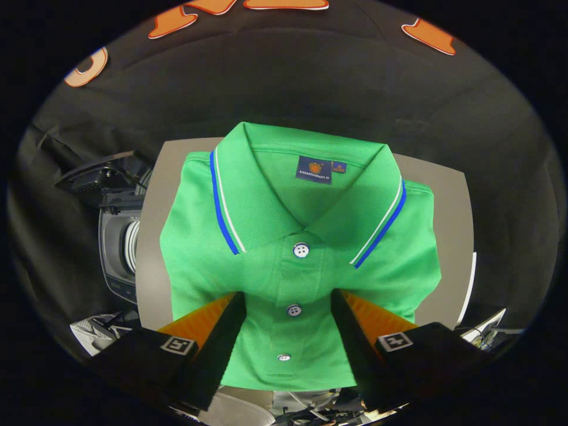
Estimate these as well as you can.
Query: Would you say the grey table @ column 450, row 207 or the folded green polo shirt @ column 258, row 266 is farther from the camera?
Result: grey table
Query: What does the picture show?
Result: A folded green polo shirt with blue and white collar stripes lies on a grey surface in front of a black cloth, with two gripper fingers reaching in from below.
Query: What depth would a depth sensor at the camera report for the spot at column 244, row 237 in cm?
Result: 15.6
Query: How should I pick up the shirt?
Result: Slide a flat support underneath and lift it level so that it stays folded.
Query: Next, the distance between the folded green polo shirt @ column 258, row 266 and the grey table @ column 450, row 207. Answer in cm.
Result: 28.1
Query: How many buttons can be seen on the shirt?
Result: Three buttons are visible down the front of the shirt.
